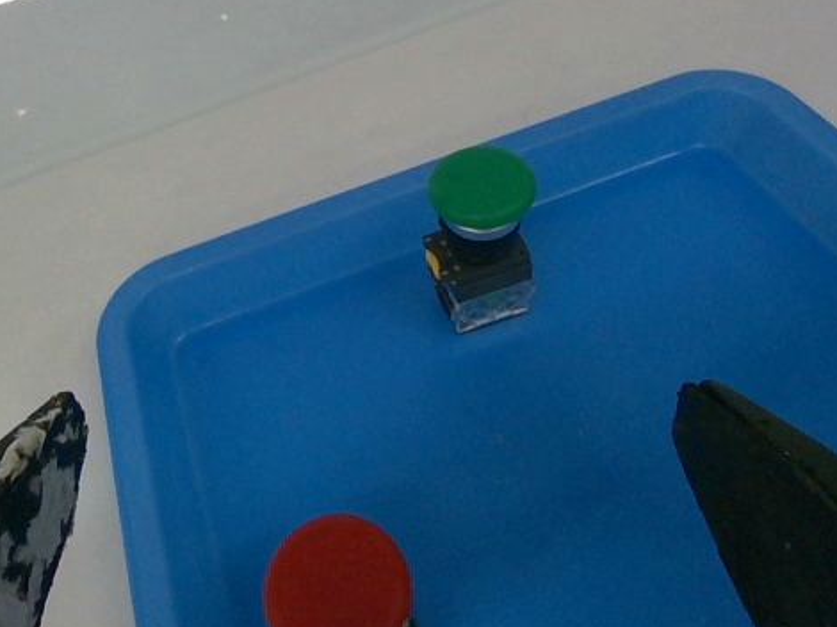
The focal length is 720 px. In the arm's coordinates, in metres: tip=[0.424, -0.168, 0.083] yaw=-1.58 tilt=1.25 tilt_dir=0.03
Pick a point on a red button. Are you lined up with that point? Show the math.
Red button: pixel (339, 583)
Spot straight below the gripper: (412, 595)
Gap right in the image ≈ -0.018 m
Gap up in the image ≈ 0.004 m
Image right, in the arm's axes = (cos(yaw), sin(yaw)) = (cos(-1.58), sin(-1.58)) = (-0.009, -1.000)
Image up, in the arm's axes = (-sin(yaw), cos(yaw)) = (1.000, -0.009)
Move = gap right · image right + gap up · image up = -0.018 · (-0.009, -1.000) + 0.004 · (1.000, -0.009) = (0.004, 0.018) m
New position = tip + move = (0.424, -0.168) + (0.004, 0.018) = (0.428, -0.150) m
Distance to move = √(0.004² + 0.018²) = 0.018 m
Lined up (within 0.02 m)? 0.018 < 0.02, so yes
